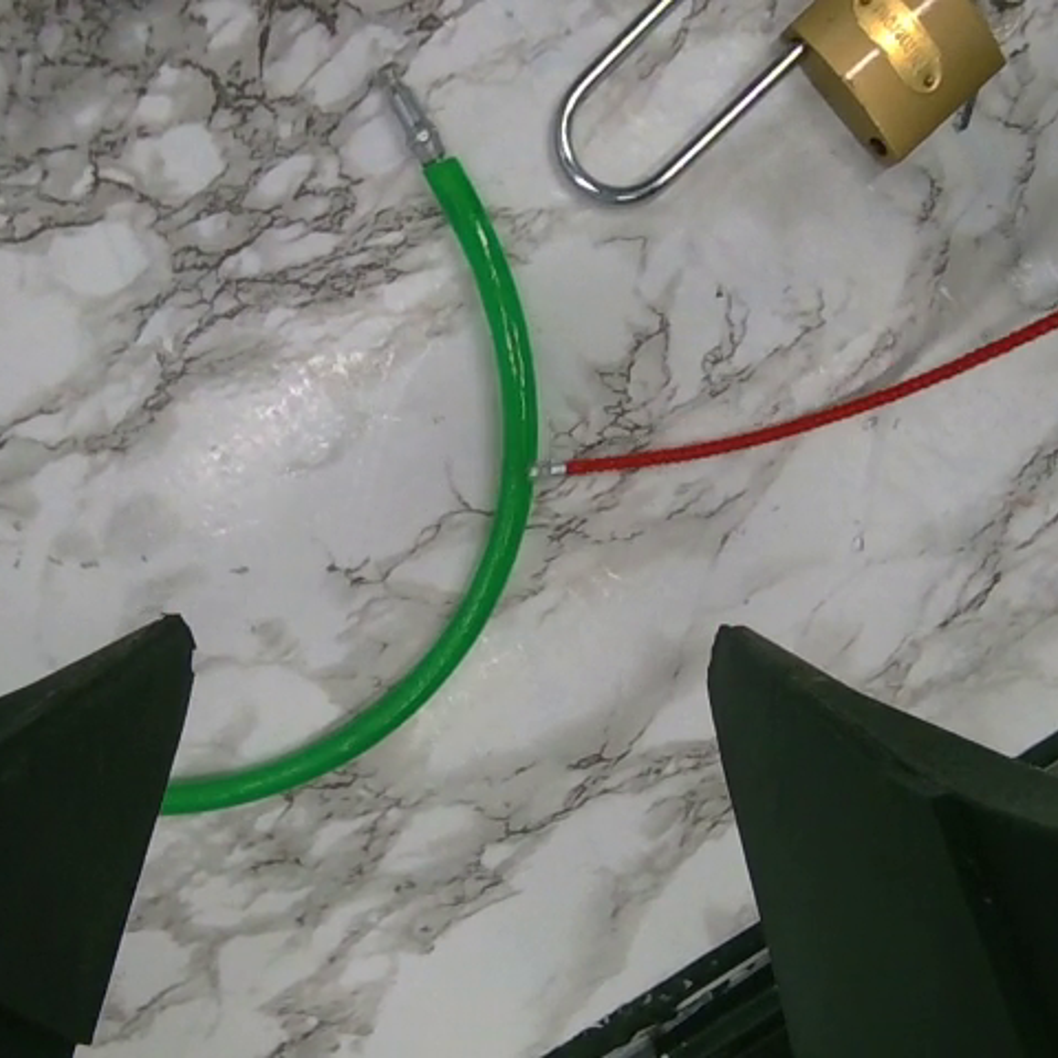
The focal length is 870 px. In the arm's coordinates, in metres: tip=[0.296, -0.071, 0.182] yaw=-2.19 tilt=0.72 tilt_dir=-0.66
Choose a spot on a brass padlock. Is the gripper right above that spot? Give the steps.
Brass padlock: at (893, 65)
Spot straight below the gripper: (453, 522)
Offset right in the picture ~ 0.141 m
Offset up in the picture ~ 0.148 m
Picture right, in the arm's axes = (cos(yaw), sin(yaw)) = (cos(-2.19), sin(-2.19)) = (-0.580, -0.814)
Picture up, in the arm's axes = (-sin(yaw), cos(yaw)) = (0.814, -0.580)
Move = offset right * picture right + offset up * picture up = 0.141 * (-0.580, -0.814) + 0.148 * (0.814, -0.580) = (0.039, -0.201) m
Target = tip + move = (0.296, -0.071) + (0.039, -0.201) = (0.335, -0.272) m
Distance to move = sqrt(0.039**2 + (-0.201)**2) = 0.205 m
Lined up (within 0.02 m)? 0.205 >= 0.02, so no
